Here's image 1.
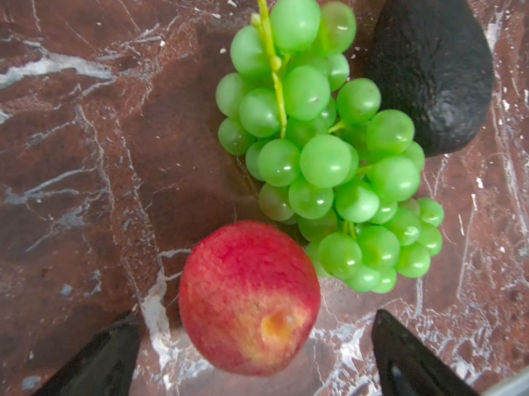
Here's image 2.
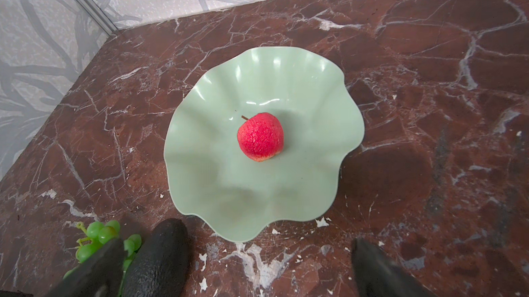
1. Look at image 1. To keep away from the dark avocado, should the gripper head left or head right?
left
